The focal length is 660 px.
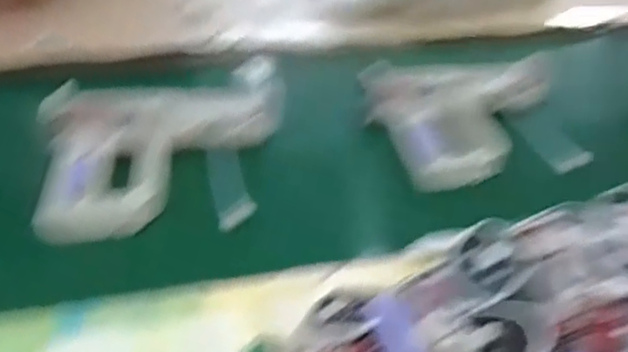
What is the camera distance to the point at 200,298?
483mm

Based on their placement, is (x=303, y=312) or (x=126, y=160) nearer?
(x=303, y=312)

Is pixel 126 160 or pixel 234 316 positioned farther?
pixel 126 160

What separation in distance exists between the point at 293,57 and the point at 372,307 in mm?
347

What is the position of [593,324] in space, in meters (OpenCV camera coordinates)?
(0.169, 0.090, 0.400)

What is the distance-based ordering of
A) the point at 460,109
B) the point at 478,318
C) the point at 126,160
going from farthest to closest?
the point at 460,109 > the point at 126,160 > the point at 478,318

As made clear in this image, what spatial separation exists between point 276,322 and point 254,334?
0.019m

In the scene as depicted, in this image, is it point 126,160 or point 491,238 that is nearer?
point 491,238

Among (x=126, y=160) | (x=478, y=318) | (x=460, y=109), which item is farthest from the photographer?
(x=460, y=109)

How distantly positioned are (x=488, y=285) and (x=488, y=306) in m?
0.015

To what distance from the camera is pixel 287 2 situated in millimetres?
1079

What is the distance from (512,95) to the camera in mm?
740

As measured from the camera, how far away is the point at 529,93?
0.747 m

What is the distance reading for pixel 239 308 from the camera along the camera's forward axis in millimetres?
473

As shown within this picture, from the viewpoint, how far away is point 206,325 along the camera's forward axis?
45.7 centimetres

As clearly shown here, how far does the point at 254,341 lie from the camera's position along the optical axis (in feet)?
1.452

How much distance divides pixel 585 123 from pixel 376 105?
0.844 ft

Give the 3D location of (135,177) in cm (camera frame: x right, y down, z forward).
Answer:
(-15.9, 0.1, 59.1)

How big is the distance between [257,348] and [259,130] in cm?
26.6

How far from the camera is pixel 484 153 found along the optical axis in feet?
2.085

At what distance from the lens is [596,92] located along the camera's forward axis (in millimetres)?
812

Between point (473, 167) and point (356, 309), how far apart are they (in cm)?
24.2

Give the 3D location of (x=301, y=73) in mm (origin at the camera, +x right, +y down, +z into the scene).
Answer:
(-14, -109, 705)
